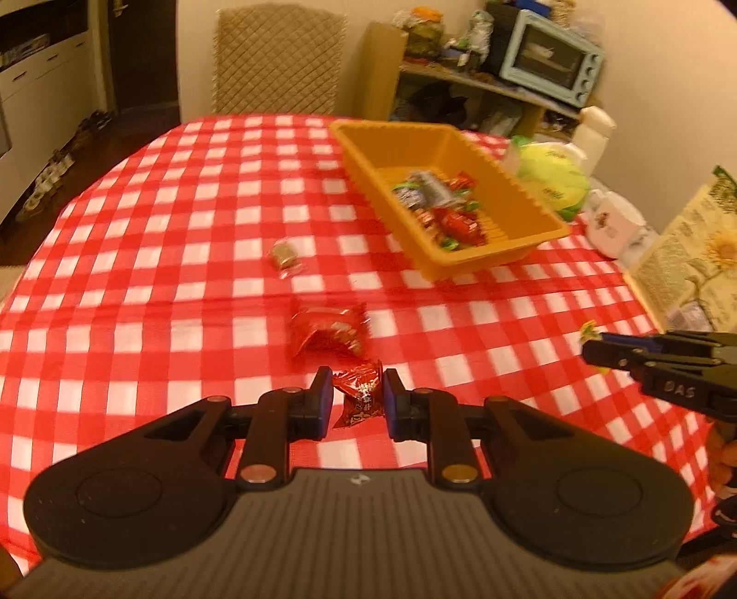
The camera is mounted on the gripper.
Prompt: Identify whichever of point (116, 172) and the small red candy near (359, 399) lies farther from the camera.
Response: Point (116, 172)

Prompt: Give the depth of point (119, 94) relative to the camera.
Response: 210.6 centimeters

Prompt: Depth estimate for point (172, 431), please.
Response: 7.7 centimeters

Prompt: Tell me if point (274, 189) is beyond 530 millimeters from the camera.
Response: No

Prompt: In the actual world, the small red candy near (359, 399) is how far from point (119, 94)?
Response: 342.6 centimeters

